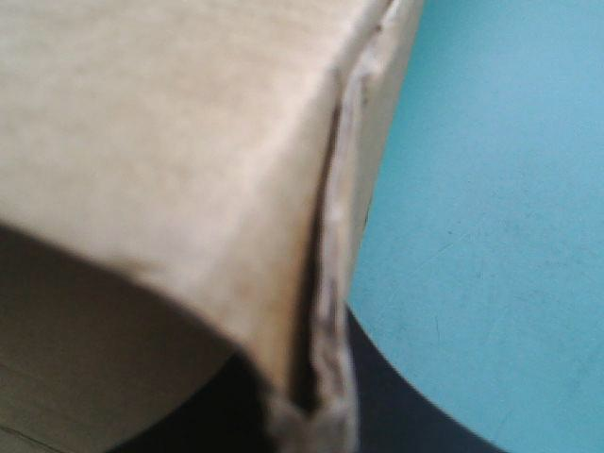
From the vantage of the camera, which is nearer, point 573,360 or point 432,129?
point 573,360

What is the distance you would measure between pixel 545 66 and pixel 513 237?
0.154 m

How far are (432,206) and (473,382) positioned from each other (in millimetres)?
98

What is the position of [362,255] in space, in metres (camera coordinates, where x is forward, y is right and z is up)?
(0.252, 0.034, -0.027)

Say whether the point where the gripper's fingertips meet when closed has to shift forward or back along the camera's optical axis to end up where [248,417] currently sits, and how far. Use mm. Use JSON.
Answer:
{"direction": "back", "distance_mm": 55}

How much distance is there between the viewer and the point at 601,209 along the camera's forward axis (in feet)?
0.887

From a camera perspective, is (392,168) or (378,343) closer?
(378,343)

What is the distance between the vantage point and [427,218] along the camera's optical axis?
0.872ft

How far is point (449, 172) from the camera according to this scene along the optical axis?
28.4 centimetres

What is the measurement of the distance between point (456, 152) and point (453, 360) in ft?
0.428

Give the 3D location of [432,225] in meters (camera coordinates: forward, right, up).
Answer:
(0.263, 0.074, -0.012)

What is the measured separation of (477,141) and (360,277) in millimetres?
126

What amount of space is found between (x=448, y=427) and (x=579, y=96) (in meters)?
0.325

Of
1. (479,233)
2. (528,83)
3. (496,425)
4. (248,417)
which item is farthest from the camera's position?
(528,83)

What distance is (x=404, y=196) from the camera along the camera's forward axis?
0.274 meters

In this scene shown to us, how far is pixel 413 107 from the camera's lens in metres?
0.315

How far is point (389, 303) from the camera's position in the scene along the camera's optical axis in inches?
9.31

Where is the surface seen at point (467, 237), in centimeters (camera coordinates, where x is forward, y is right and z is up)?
(25.9, 9.2, -1.8)

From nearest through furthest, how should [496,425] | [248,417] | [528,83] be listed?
[248,417]
[496,425]
[528,83]

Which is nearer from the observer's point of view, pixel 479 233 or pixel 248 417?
pixel 248 417

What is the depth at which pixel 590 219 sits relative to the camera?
0.875 feet

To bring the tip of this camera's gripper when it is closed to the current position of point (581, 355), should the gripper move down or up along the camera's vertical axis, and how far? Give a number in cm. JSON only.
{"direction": "down", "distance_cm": 4.0}

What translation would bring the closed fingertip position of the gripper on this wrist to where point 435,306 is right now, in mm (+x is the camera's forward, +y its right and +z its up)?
(114, 67, -19)

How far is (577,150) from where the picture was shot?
0.295 m

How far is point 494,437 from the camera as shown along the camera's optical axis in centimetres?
20.4

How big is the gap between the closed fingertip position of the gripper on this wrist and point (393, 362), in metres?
0.115

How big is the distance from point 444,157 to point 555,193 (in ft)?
0.218
